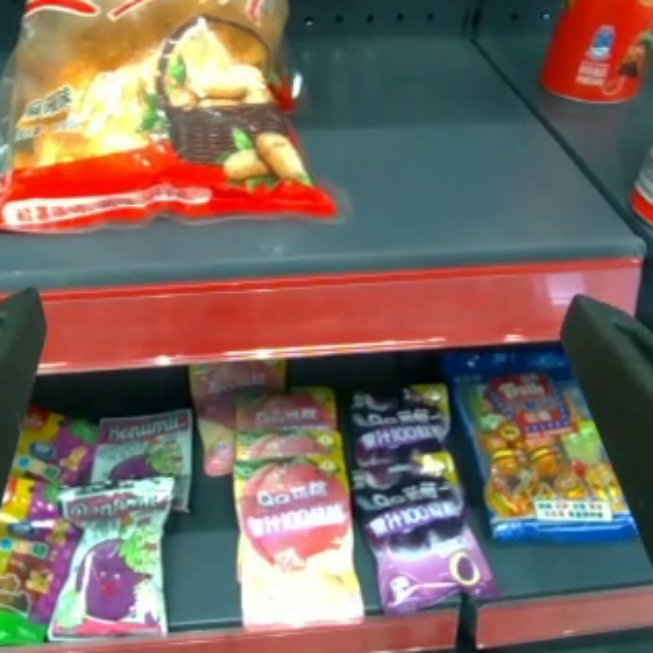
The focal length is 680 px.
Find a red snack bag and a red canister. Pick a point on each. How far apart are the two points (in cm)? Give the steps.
Red snack bag: pixel (141, 127), depth ≈ 33.4 cm
Red canister: pixel (633, 15), depth ≈ 41.6 cm
Gap across the image ≈ 30.6 cm
Depth gap = 41.6 - 33.4 = 8.2 cm
Straight-line distance = sqrt(gap across the image^2 + depth gap^2) = sqrt(30.6^2 + 8.2^2) = 31.7 cm
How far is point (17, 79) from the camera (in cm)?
35.5
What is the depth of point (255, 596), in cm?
62.1
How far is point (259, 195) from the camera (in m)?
0.352
